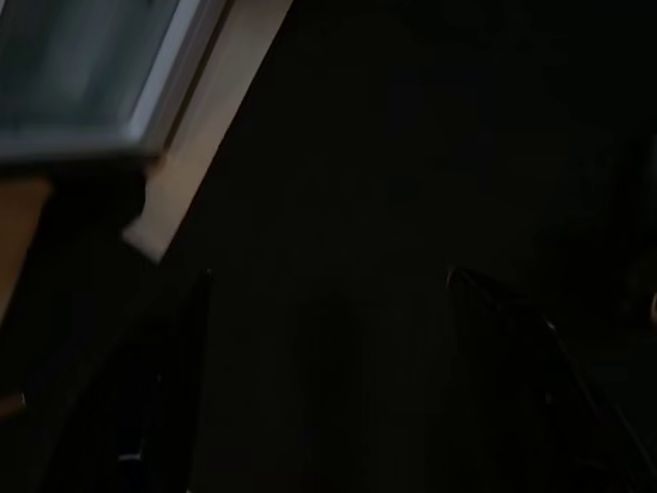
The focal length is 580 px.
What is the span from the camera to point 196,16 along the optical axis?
25.00 inches

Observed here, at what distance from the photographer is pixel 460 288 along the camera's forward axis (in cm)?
10.7

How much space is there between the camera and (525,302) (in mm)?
92

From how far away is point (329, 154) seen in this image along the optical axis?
0.70 metres
